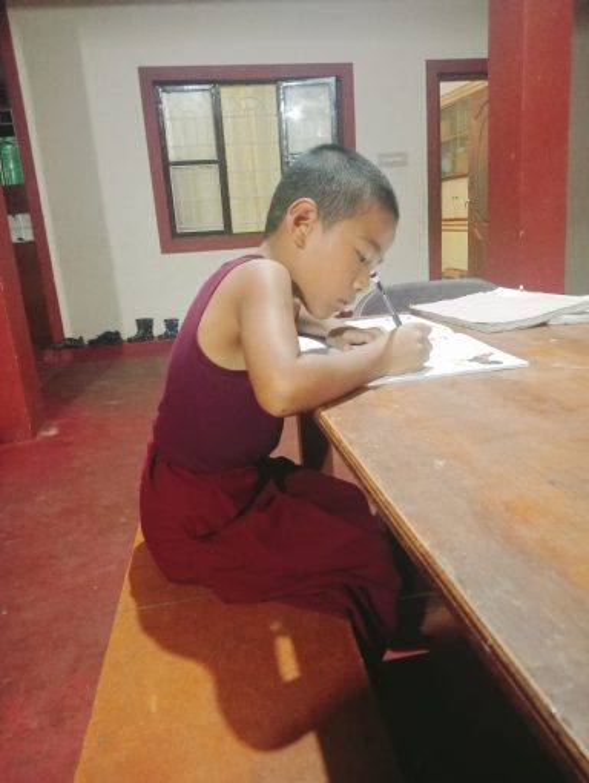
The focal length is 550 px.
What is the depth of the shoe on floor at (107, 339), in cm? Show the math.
Edges: (87, 341), (122, 339)
Actual span parallel to the image plane ≈ 29.0 cm
Span in pixels = sqrt((122 - 87)^2 + (341 - 339)^2) = 35 px
Distance = focal length * actual span / span in pixels = 550 * 29.0 / 35 = 455.7 cm
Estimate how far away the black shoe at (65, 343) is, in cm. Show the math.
Edges: (50, 347), (84, 343)
Actual span parallel to the image plane ≈ 29.2 cm
Span in pixels = sqrt((84 - 50)^2 + (347 - 343)^2) = 34 px
Distance = focal length * actual span / span in pixels = 550 * 29.2 / 34 = 472.4 cm
